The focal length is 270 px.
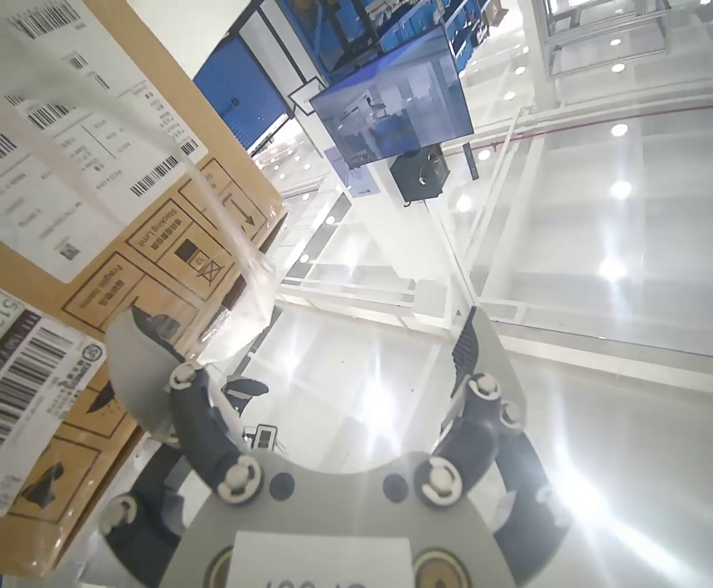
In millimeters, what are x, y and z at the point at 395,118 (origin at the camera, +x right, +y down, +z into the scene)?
(503, -1667, 2403)

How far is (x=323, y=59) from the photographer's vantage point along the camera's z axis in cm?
271.0

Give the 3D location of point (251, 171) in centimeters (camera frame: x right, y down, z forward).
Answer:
(-5.9, -8.4, 17.3)

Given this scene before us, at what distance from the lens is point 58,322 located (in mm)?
102

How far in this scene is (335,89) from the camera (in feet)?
7.904

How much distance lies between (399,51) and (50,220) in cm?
262.5

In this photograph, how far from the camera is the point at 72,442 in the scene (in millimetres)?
103

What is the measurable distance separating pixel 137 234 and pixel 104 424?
88 millimetres

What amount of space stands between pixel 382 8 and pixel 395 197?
229.5 centimetres

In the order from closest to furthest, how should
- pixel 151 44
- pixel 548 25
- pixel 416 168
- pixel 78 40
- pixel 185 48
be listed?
pixel 78 40
pixel 151 44
pixel 185 48
pixel 548 25
pixel 416 168

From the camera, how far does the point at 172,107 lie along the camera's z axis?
0.136m

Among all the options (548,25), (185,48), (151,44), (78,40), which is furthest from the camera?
(548,25)

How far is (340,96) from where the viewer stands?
2456 millimetres

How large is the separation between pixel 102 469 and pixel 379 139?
3.138 metres

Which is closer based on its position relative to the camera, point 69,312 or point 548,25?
point 69,312

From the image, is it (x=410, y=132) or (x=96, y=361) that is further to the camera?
(x=410, y=132)

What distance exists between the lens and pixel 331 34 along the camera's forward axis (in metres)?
2.462

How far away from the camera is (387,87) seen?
7.128 ft

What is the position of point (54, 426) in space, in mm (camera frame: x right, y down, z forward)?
(-117, 52, 98)

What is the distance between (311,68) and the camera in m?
2.850

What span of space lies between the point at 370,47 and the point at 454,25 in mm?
3088

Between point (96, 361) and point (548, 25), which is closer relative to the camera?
point (96, 361)

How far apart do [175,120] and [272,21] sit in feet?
12.267
